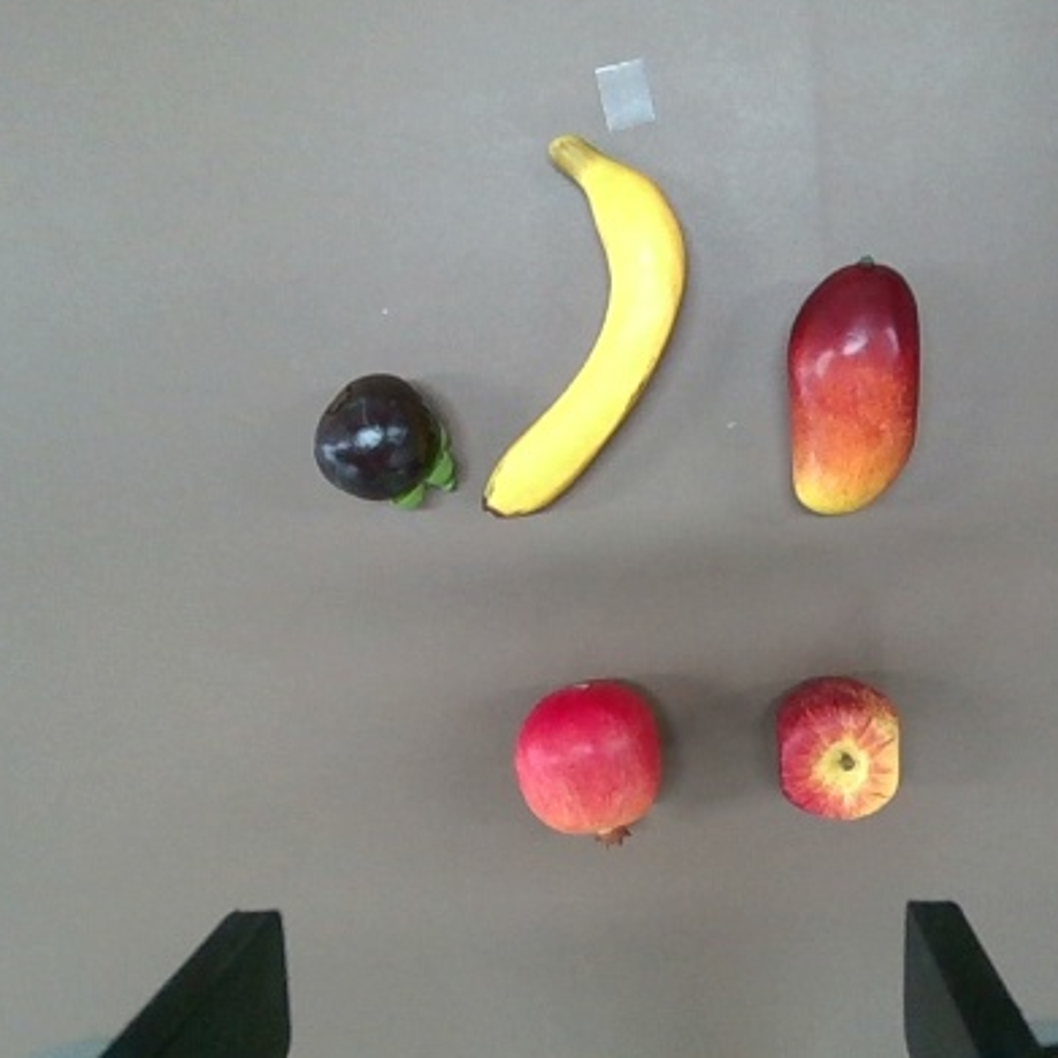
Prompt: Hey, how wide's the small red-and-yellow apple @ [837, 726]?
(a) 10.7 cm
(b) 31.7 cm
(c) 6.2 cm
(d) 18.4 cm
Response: c

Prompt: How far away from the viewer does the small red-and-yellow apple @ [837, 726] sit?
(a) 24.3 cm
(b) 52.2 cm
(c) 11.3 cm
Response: b

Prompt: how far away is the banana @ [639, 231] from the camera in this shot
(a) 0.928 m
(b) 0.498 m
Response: b

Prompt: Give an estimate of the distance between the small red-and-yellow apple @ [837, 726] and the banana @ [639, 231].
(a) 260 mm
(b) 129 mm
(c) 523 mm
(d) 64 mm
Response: a

